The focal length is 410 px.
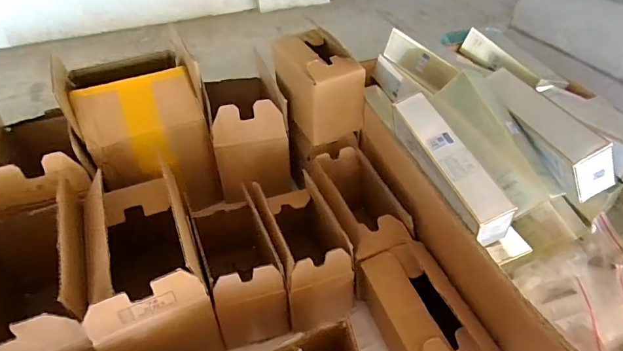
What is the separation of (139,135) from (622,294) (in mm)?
673

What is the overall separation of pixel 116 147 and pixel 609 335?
0.69m

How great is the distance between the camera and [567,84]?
0.66 metres

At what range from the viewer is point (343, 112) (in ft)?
2.10

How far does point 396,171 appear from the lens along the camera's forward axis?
59.8cm

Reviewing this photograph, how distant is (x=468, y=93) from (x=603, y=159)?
6.66 inches

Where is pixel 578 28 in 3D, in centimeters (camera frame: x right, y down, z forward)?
(54.4, -29.9, 81.8)

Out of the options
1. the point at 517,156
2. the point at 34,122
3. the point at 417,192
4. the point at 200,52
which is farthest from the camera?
the point at 200,52

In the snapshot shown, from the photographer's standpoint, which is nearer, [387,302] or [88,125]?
[387,302]

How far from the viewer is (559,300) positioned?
0.50 meters

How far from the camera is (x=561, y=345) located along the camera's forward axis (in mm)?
365

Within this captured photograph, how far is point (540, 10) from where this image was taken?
2.907 ft

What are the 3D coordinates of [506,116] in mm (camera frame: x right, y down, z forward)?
(252, -77, 521)

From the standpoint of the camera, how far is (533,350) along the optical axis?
0.40m

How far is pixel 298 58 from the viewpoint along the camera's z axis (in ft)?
2.08

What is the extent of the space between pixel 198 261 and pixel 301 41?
0.41m

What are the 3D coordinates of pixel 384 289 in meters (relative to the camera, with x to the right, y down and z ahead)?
(0.094, 0.146, 0.517)

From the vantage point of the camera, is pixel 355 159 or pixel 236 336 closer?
pixel 236 336

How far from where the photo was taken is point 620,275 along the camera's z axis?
44.5cm

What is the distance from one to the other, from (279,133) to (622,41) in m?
0.65

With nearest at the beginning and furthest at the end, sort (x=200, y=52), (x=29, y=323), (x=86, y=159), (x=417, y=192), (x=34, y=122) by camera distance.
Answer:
(x=29, y=323) → (x=417, y=192) → (x=86, y=159) → (x=34, y=122) → (x=200, y=52)

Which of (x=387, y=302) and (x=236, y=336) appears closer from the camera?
(x=387, y=302)

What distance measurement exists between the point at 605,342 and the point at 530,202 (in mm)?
168
